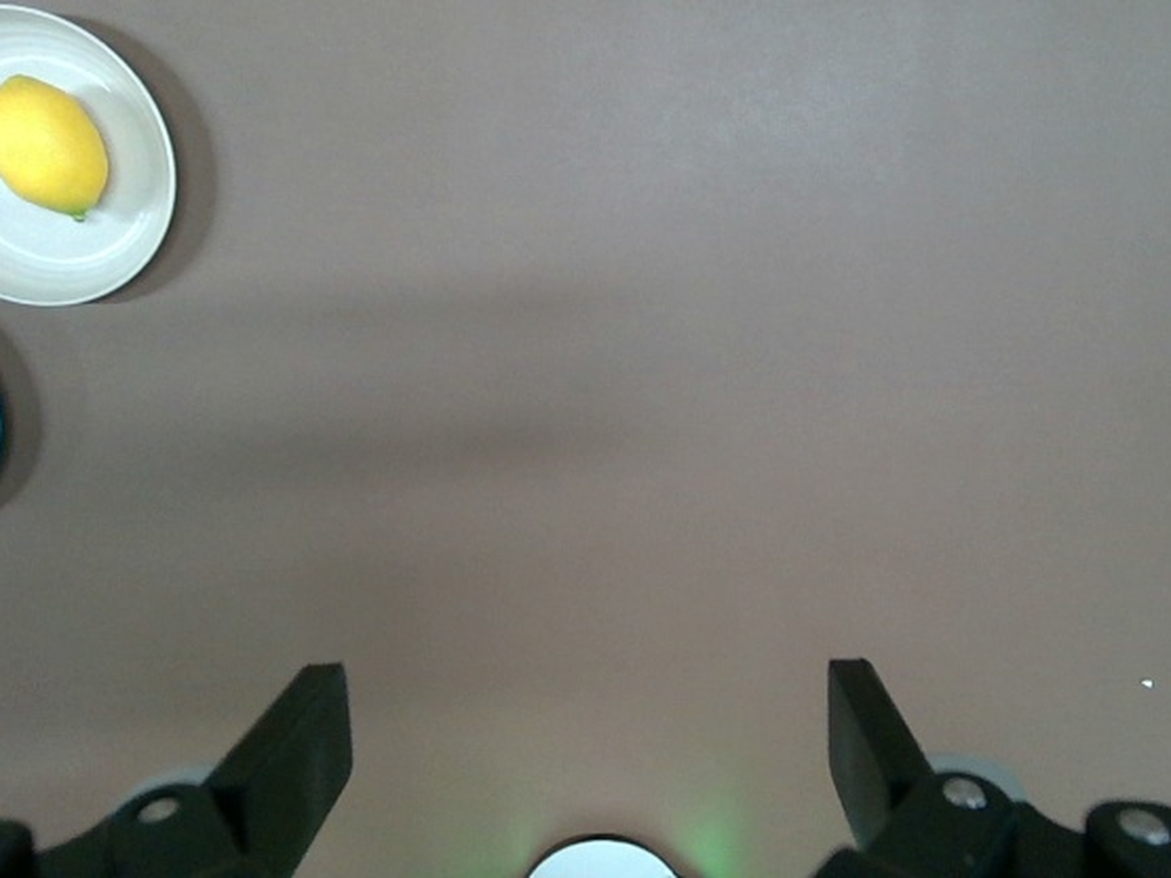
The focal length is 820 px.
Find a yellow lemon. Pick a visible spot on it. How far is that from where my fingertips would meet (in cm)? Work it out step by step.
Where the fingertips would meet: pixel (591, 672), depth ≈ 16.4 cm
Yellow lemon: pixel (45, 144), depth ≈ 51.8 cm
Ahead = object depth - fingertip depth = 51.8 - 16.4 = 35.4 cm
Right of the fingertips ≈ -37.3 cm
Down from the fingertips ≈ -20.7 cm
Distance = √(ahead² + right² + down²) = √(35.4² + (-37.3)² + (-20.7)²) = 55.4 cm
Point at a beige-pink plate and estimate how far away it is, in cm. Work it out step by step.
Position in the image: (129, 220)
Edges: (70, 22), (70, 304)
Apparent span = 304 - 22 = 282 px
Actual span ≈ 19.2 cm
Distance = focal length × actual span / apparent span = 820 × 19.2 / 282 = 55.8 cm
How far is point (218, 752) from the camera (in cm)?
69.5
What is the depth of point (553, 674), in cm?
68.3
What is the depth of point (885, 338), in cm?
62.0
